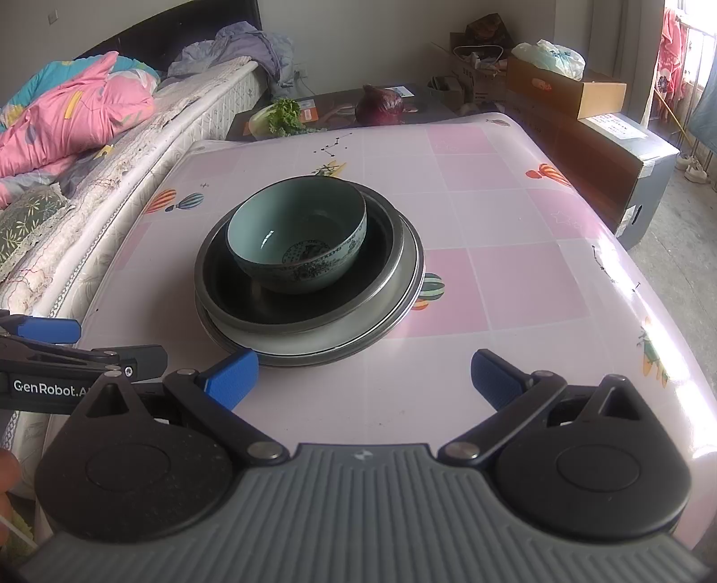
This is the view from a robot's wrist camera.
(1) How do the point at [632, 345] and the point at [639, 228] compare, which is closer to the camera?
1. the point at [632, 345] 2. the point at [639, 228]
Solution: 1.
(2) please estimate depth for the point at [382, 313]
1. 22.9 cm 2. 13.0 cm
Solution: 1.
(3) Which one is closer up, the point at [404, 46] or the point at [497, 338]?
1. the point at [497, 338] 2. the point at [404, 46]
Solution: 1.
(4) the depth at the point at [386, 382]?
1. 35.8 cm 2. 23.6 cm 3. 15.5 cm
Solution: 2.
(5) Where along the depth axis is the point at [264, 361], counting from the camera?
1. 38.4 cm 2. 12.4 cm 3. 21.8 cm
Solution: 3.
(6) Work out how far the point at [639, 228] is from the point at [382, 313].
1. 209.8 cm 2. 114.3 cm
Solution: 2.
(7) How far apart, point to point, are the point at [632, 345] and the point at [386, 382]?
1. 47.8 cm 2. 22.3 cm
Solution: 2.
